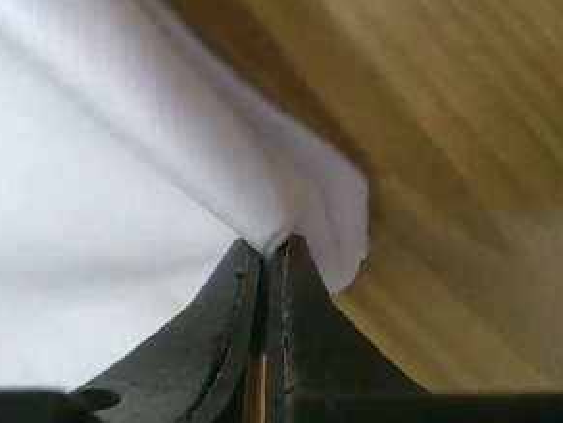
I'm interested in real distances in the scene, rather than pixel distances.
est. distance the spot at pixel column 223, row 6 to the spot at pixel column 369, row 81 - 1.4 inches
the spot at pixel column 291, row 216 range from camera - 6.0 inches
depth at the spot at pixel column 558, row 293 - 6.1 inches
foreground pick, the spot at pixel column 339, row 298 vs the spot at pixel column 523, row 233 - The spot at pixel column 523, row 233
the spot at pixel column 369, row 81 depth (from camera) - 5.9 inches
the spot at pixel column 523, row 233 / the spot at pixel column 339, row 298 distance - 1.9 inches
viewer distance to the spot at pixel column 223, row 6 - 6.1 inches
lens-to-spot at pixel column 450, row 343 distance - 6.8 inches
